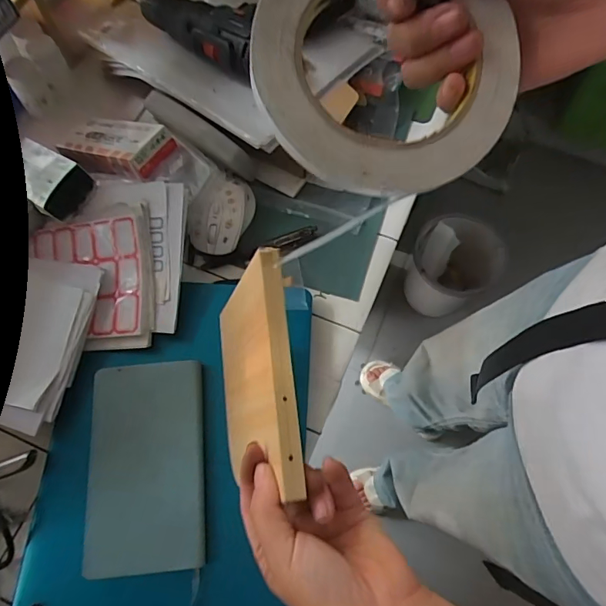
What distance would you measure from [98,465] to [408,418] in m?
0.75

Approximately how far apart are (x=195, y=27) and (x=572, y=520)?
1.810 feet

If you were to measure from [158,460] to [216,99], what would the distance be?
37.3 centimetres

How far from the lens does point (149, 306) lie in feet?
1.47

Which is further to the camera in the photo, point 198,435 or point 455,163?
point 198,435

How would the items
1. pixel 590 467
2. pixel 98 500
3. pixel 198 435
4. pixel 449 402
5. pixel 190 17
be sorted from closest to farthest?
pixel 590 467 → pixel 98 500 → pixel 198 435 → pixel 190 17 → pixel 449 402

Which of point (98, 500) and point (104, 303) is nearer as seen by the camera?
point (98, 500)

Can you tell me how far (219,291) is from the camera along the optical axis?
1.572 feet

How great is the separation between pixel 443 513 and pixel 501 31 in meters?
0.52

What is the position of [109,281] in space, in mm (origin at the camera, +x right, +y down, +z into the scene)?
(-190, -21, 452)

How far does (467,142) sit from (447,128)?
1.1 cm

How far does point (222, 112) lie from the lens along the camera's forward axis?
1.620ft

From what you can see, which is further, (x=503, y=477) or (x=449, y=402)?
(x=449, y=402)

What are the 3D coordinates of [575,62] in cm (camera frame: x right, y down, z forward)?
(12.8, -11.2, 21.5)

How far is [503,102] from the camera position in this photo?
204 millimetres

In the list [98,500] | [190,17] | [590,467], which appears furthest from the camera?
[190,17]

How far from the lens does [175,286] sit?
0.45m

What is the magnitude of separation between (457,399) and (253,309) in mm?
476

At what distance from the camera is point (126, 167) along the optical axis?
18.66 inches

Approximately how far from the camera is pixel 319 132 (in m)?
0.19

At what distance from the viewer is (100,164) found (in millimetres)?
497

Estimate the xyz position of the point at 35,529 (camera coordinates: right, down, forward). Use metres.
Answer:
(-0.232, 0.197, 0.400)

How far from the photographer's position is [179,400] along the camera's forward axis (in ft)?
1.38
